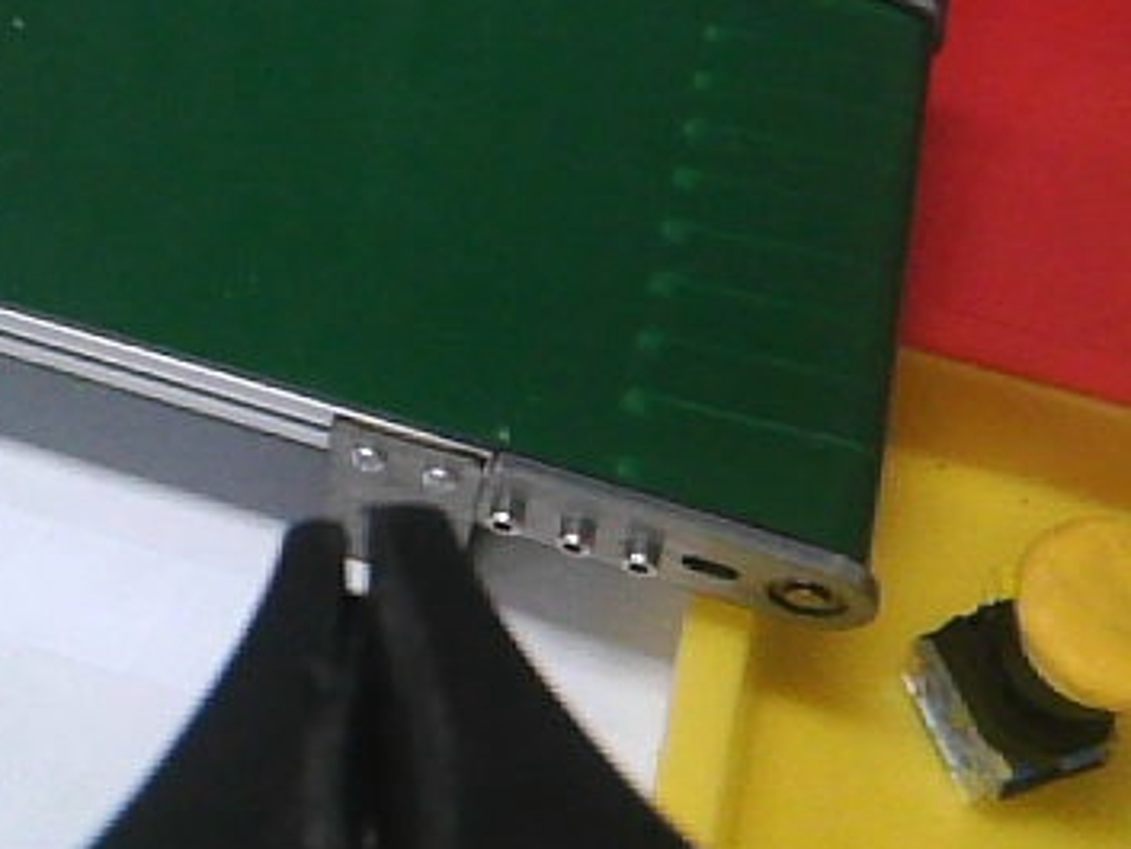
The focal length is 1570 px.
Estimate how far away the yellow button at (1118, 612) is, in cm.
30.7
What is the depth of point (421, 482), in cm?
33.1
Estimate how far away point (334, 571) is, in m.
0.10
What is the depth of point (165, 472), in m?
0.39
